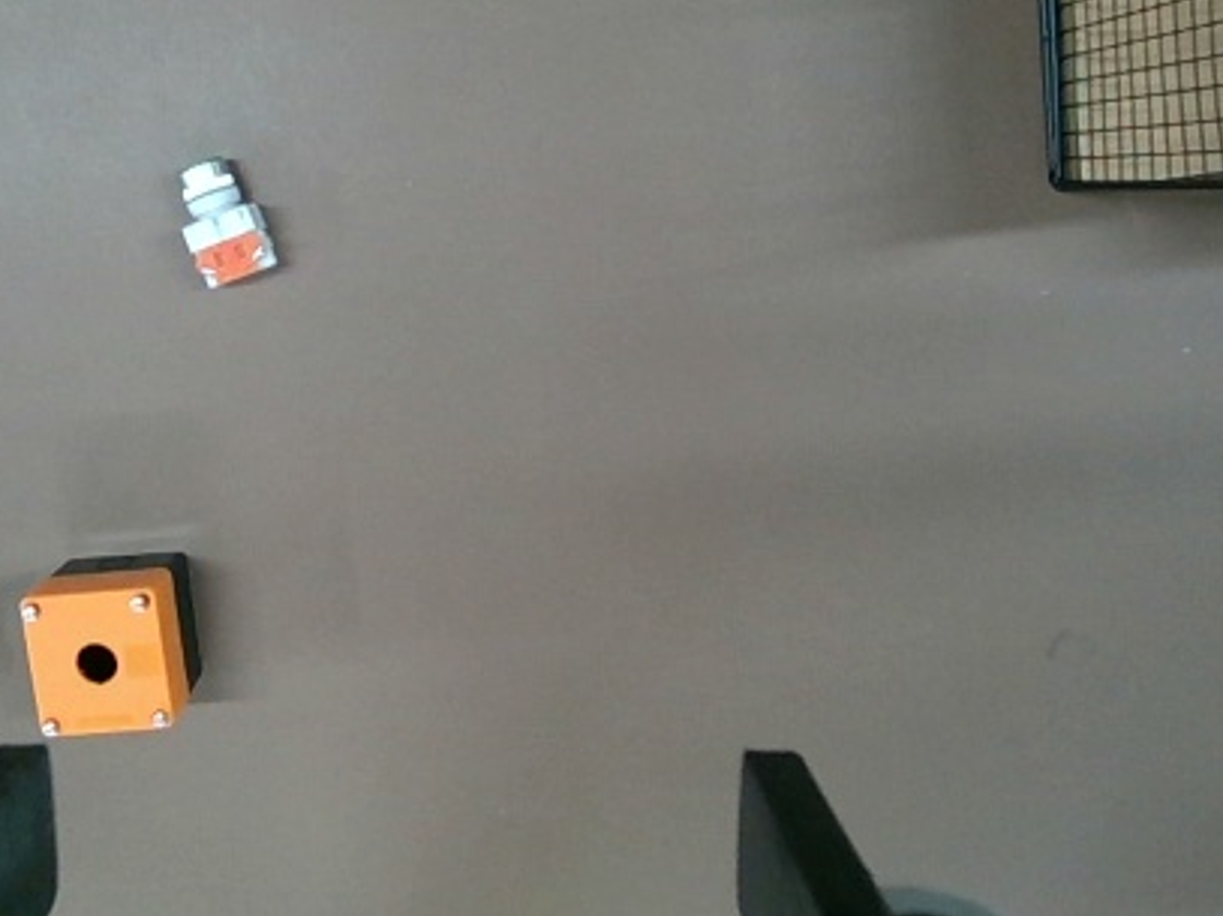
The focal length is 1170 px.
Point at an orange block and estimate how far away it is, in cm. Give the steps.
Pixel: (109, 626)
Edge pixels: (100, 559), (123, 732)
Span in pixels = sqrt((123 - 100)**2 + (732 - 559)**2) = 175 px
True span ~ 9.2 cm
Distance from the camera = focal length * true span / span in pixels = 1170 * 9.2 / 175 = 61.5 cm
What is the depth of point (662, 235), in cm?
62.0
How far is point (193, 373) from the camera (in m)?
0.64
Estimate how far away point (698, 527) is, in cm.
64.6
